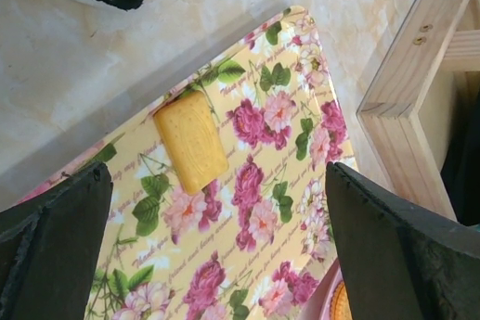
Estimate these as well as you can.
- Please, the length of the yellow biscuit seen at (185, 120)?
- 5.5 centimeters.
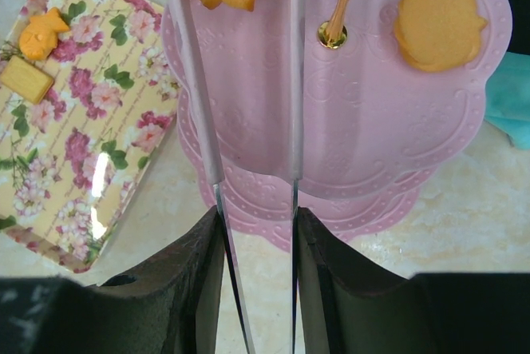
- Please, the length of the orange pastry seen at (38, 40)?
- 6.0 centimeters.
